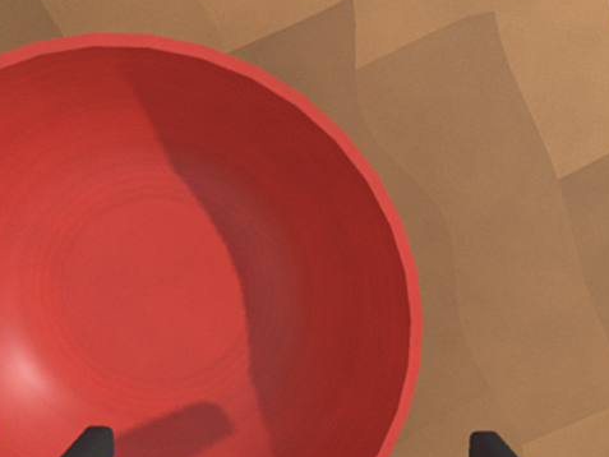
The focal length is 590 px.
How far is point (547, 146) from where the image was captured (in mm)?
197

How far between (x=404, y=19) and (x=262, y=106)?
65 mm

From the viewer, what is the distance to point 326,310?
0.183 metres

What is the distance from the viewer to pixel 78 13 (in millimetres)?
179

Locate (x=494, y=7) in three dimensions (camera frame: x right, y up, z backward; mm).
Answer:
(60, 70, -188)

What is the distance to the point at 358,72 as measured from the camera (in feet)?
0.618

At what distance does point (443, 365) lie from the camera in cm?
20.8

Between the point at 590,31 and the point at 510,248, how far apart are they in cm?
7.4

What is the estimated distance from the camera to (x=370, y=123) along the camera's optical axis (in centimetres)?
19.1

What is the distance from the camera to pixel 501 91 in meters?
0.193

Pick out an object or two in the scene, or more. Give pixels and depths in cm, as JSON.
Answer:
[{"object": "bowl", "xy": [133, 292], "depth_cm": 19.1}]

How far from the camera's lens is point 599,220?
0.203 metres

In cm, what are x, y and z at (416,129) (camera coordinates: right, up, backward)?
(3.6, 3.2, -19.3)
